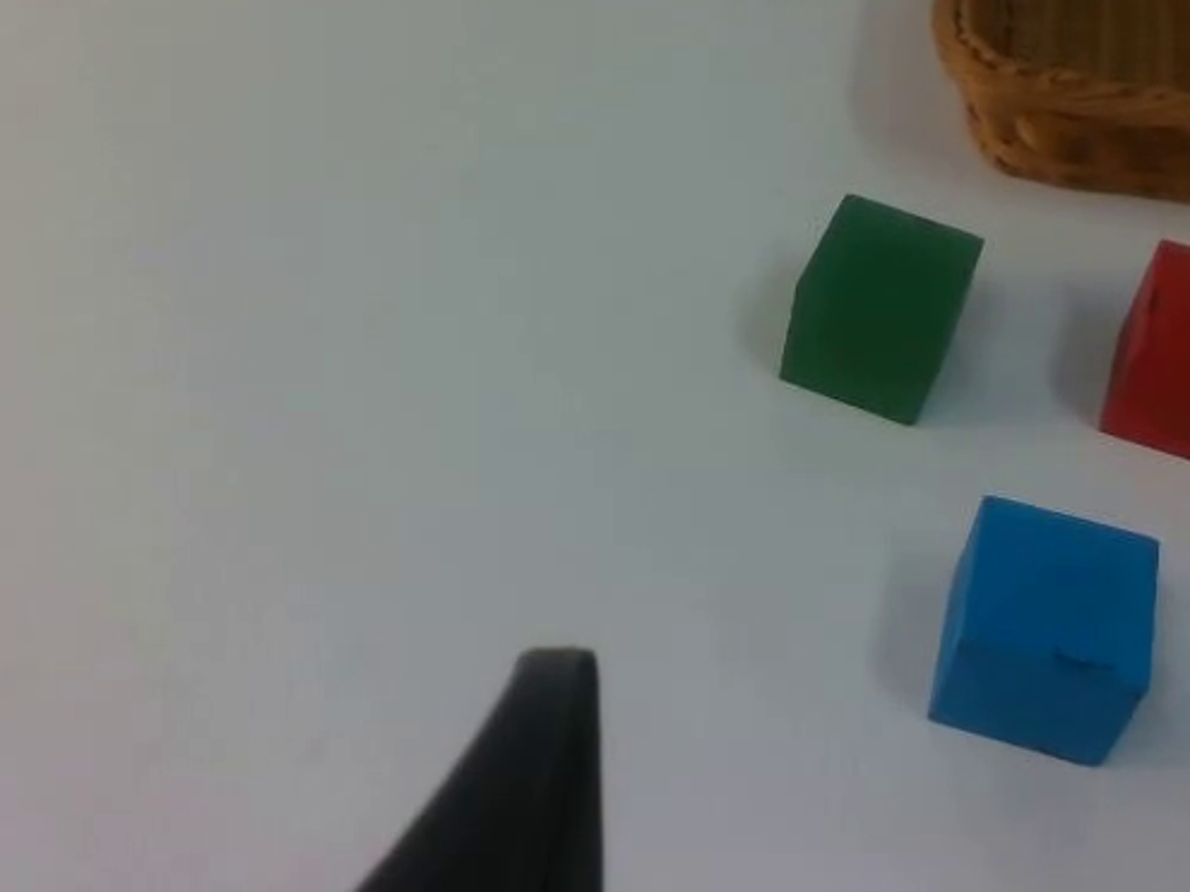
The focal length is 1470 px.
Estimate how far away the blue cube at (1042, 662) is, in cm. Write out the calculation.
Physical size ≈ 6.6 cm
Edges: (1021, 746), (1080, 521)
Apparent size = √((1080 − 1021)² + (746 − 521)²) = 233 px
Depth = focal length × physical size ÷ apparent size = 1470 × 6.6 ÷ 233 = 41.6 cm
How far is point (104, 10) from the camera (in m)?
0.625
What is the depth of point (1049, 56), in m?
0.615
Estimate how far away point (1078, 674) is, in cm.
39.0
